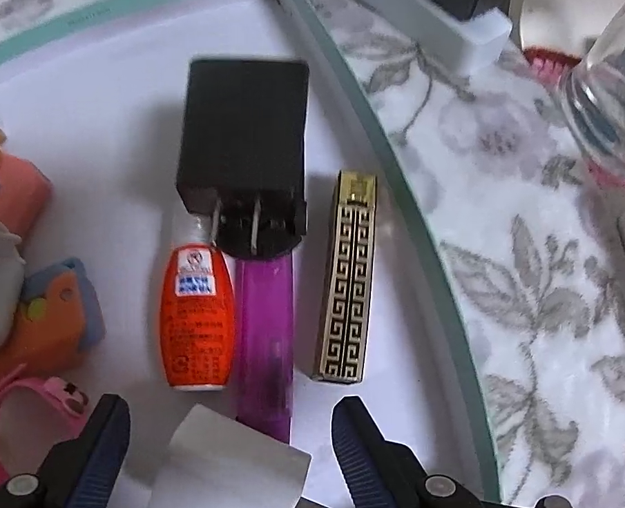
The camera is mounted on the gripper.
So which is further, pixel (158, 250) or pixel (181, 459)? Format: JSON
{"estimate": "pixel (158, 250)"}
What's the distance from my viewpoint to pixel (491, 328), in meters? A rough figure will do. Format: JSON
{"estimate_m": 0.17}
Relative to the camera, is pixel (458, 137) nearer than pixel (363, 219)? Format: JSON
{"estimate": false}
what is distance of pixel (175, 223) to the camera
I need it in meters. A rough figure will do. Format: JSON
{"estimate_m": 0.16}
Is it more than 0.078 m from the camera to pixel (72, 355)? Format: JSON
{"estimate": true}
